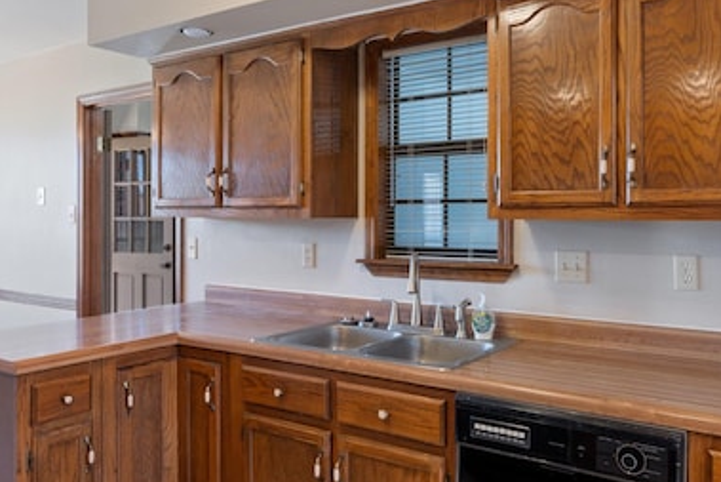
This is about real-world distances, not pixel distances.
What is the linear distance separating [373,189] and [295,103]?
1.65 ft

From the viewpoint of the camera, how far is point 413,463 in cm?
203

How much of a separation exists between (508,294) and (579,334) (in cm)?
32

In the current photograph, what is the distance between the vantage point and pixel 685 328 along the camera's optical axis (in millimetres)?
2074

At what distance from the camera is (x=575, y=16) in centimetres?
194

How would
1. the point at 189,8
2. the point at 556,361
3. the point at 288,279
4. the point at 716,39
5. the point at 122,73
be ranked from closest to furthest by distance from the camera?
the point at 716,39 < the point at 556,361 < the point at 189,8 < the point at 288,279 < the point at 122,73

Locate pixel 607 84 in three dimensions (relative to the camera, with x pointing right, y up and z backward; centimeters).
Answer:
(75, 47, -189)

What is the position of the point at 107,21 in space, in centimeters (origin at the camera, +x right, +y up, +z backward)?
(-111, 97, -296)

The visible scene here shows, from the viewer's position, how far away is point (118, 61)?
4242 mm

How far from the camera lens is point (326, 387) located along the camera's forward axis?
88.5 inches

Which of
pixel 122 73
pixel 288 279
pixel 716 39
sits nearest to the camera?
pixel 716 39

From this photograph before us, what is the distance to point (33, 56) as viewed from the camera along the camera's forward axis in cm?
492

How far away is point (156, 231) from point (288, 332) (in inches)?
80.4

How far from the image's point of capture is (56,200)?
4.78 metres

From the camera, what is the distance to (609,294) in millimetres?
2236

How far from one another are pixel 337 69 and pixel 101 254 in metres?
2.58

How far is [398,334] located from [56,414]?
1229mm

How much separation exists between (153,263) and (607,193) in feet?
10.7

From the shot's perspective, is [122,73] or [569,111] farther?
[122,73]

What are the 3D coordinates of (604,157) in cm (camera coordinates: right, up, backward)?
(74, 26, -191)

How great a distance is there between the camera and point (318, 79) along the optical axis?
108 inches

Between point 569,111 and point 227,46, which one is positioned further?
point 227,46

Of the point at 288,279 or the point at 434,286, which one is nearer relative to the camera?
the point at 434,286
